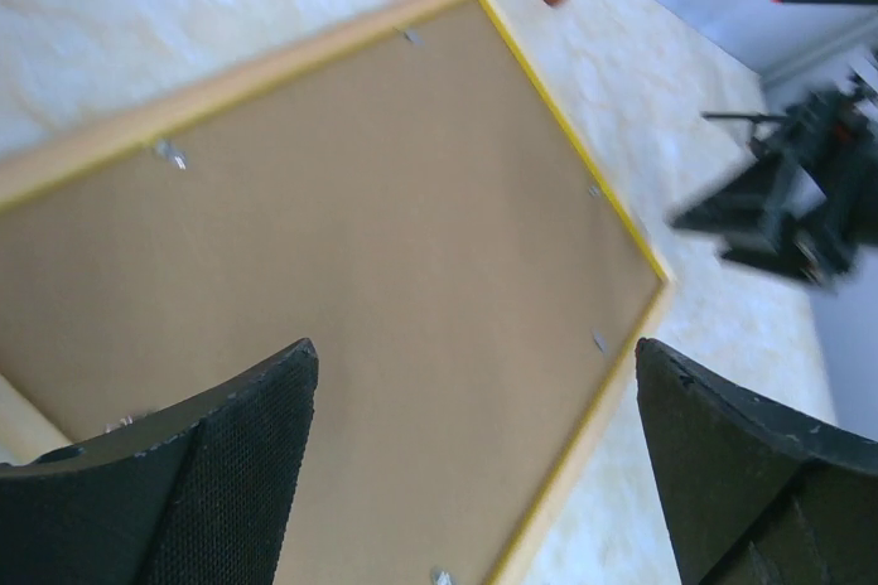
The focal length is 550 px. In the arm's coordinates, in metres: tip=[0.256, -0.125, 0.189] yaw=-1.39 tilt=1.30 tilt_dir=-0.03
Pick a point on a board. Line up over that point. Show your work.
Board: at (387, 220)
Going straight down, the gripper lands at: (275, 413)
Gap right in the picture ≈ 0.054 m
Gap up in the picture ≈ 0.124 m
Picture right, in the arm's axes = (cos(yaw), sin(yaw)) = (cos(-1.39), sin(-1.39)) = (0.180, -0.984)
Picture up, in the arm's axes = (-sin(yaw), cos(yaw)) = (0.984, 0.180)
Move = gap right × picture right + gap up × picture up = 0.054 × (0.180, -0.984) + 0.124 × (0.984, 0.180) = (0.132, -0.031) m
New position = tip + move = (0.256, -0.125) + (0.132, -0.031) = (0.388, -0.156) m
Distance to move = √(0.132² + (-0.031)²) = 0.136 m
Lined up before moving (within 0.02 m)? 0.136 ≥ 0.02, so no
